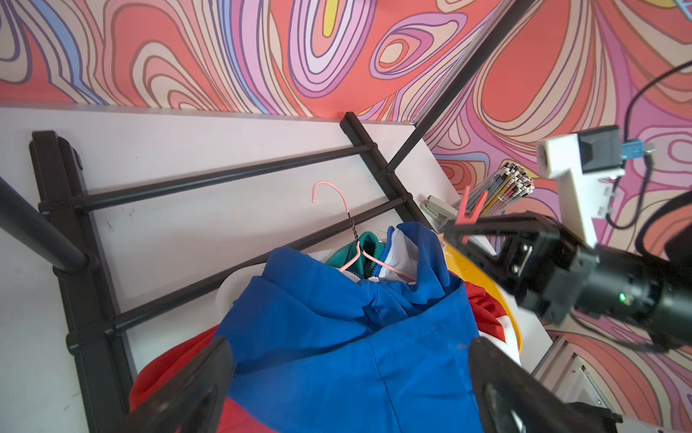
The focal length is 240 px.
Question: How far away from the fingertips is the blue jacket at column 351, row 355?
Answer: 12.2cm.

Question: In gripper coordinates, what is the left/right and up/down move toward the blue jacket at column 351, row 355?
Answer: Right: 0.4cm / down: 10.2cm.

